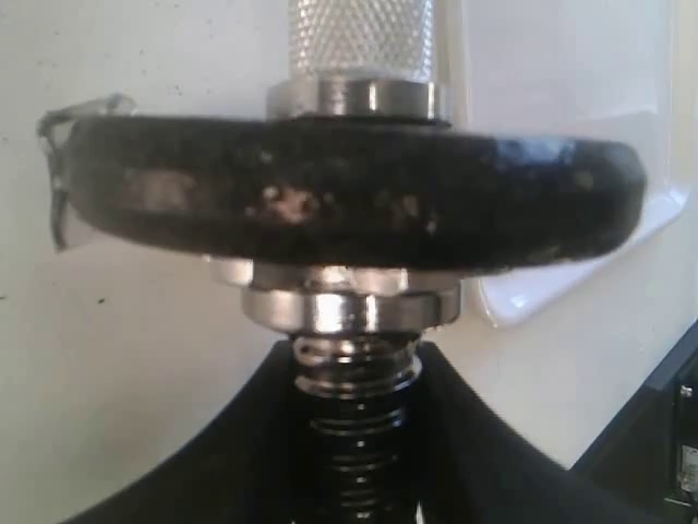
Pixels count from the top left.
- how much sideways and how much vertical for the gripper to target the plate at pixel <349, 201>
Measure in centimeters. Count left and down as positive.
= [0.1, -5.6]
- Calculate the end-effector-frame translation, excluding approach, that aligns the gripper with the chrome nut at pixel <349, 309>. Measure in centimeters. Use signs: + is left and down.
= [0.1, -3.6]
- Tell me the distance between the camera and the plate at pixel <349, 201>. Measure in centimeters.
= 5.4
